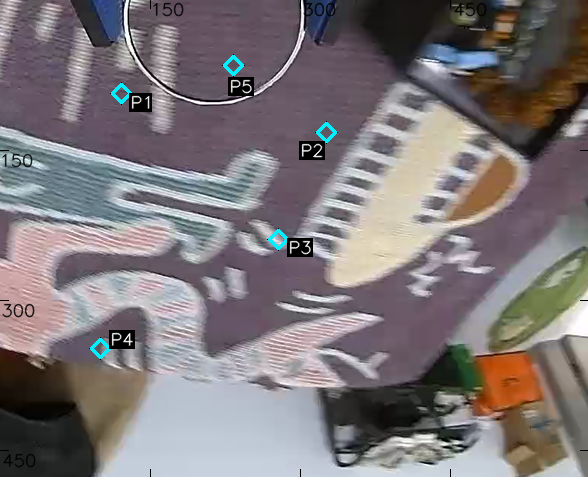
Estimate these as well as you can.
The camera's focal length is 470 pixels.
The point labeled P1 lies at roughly 21.5 centimeters from the camera.
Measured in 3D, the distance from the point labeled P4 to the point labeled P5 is 24.6 centimeters.
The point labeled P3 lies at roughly 31.1 centimeters from the camera.
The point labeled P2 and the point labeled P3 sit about 8.5 centimeters from each other.
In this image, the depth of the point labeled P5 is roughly 21.6 centimeters.
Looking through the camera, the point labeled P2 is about 25.5 centimeters away.
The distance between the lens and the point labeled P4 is 34.3 centimeters.
